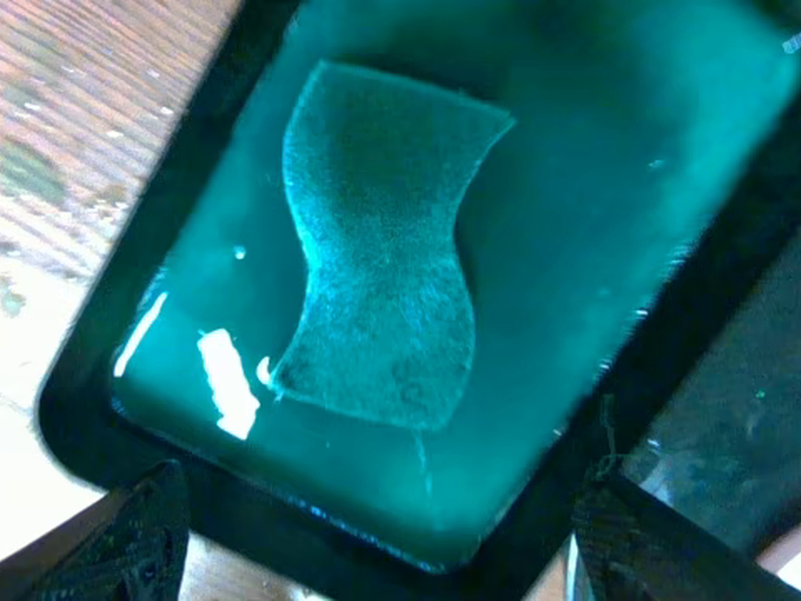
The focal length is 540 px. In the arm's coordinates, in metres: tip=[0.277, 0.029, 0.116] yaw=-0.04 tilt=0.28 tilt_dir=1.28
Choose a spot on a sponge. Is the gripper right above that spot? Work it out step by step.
Sponge: at (379, 274)
Going straight down, the gripper lands at: (360, 346)
Gap right in the image: about 0.007 m
Gap up in the image: about 0.025 m
Image right, in the arm's axes = (cos(yaw), sin(yaw)) = (cos(-0.04), sin(-0.04)) = (0.999, -0.040)
Image up, in the arm's axes = (-sin(yaw), cos(yaw)) = (0.040, 0.999)
Move = gap right * image right + gap up * image up = 0.007 * (0.999, -0.040) + 0.025 * (0.040, 0.999) = (0.008, 0.025) m
New position = tip + move = (0.277, 0.029) + (0.008, 0.025) = (0.285, 0.054) m
Distance to move = sqrt(0.008^2 + 0.025^2) = 0.026 m
Lined up (within 0.02 m)? 0.026 >= 0.02, so no
